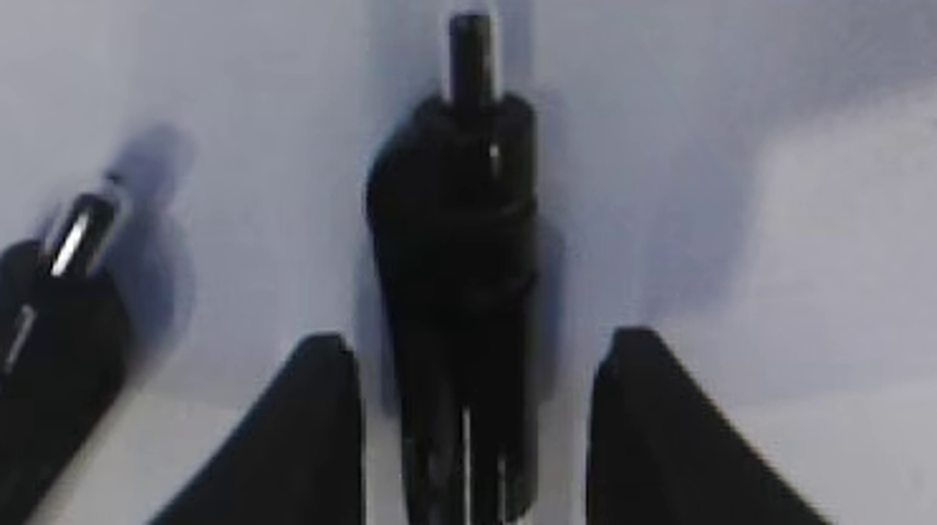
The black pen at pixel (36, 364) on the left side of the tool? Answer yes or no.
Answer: yes
